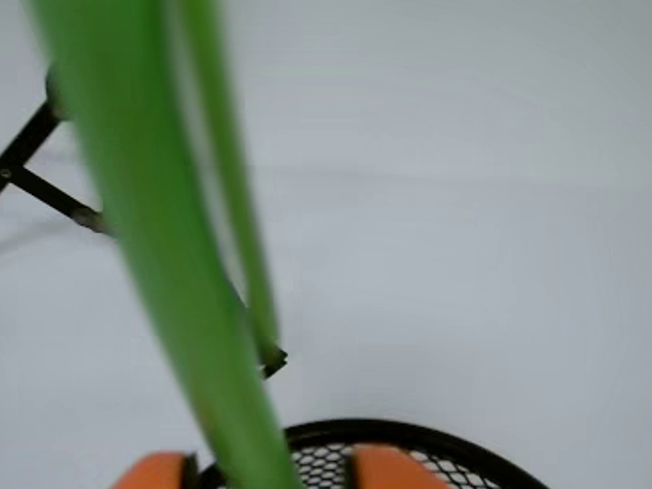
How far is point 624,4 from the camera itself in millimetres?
362

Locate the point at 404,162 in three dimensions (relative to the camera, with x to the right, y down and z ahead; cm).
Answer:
(4.9, -5.1, 39.8)

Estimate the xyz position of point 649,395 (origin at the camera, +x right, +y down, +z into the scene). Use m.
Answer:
(0.146, 0.070, 0.286)

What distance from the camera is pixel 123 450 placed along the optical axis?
8.67 inches

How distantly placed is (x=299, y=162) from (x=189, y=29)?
10.3cm

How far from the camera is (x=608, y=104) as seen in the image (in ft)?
1.284

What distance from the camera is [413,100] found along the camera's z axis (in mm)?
378

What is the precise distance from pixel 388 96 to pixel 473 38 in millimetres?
54

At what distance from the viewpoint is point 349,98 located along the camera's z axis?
374mm

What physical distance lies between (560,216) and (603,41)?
99 mm

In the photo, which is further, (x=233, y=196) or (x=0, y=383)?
(x=233, y=196)

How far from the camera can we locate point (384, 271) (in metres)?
0.334

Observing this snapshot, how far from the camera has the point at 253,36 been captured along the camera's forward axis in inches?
13.76

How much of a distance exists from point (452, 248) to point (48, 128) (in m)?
0.222

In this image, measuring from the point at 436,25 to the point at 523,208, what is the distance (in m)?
0.124

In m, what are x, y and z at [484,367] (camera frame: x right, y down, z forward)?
(0.073, 0.057, 0.286)

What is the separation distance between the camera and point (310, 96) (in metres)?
0.371

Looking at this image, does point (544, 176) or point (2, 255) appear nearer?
point (2, 255)

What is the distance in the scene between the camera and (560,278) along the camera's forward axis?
348 mm

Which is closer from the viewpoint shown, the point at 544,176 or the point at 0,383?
the point at 0,383

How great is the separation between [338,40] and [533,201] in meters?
0.161
